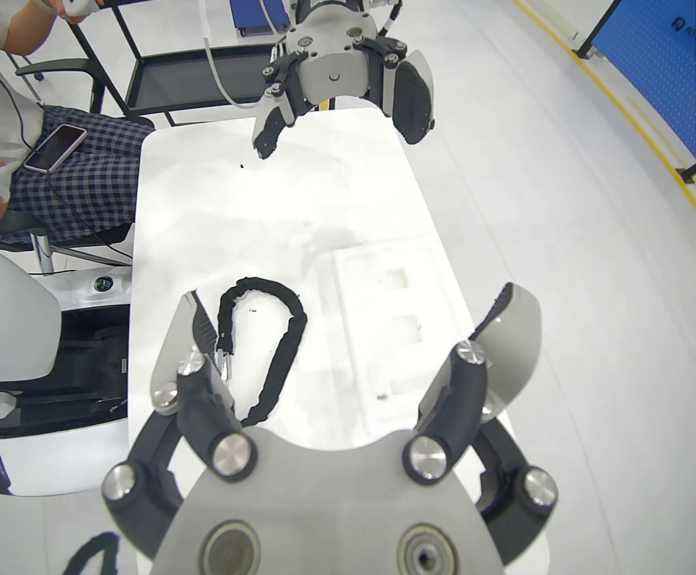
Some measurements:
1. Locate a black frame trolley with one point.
(162,81)
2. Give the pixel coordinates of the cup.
no cup in this image
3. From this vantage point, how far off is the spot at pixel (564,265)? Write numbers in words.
one thousand two hundred sixty-three millimetres
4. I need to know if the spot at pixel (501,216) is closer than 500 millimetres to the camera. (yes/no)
no
